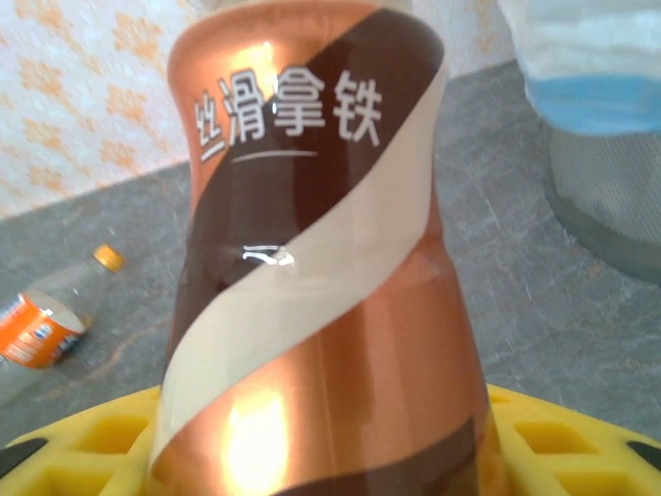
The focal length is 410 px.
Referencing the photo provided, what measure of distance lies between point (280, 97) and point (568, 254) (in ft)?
1.008

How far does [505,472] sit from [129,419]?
6.4 cm

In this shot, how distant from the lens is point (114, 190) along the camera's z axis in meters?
0.591

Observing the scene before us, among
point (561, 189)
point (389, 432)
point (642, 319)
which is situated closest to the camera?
point (389, 432)

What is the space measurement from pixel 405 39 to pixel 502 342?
26.6 cm

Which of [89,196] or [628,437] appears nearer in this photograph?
[628,437]

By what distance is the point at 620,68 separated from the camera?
0.146 metres

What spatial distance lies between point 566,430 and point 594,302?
0.823ft

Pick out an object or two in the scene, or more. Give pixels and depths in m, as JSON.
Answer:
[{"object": "brown-labelled bottle", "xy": [310, 258], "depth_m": 0.057}]

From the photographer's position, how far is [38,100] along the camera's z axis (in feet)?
1.647

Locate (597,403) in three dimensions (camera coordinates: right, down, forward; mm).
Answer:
(161, 97, 245)

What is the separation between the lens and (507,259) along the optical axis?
31.8cm

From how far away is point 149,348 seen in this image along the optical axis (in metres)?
0.395

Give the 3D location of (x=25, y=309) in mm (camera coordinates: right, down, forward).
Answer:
(-299, 63, 386)

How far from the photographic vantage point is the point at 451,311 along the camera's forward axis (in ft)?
0.203

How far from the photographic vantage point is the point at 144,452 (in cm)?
6.1

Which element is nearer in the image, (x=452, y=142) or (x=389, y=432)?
(x=389, y=432)

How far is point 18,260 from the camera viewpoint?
0.574 m
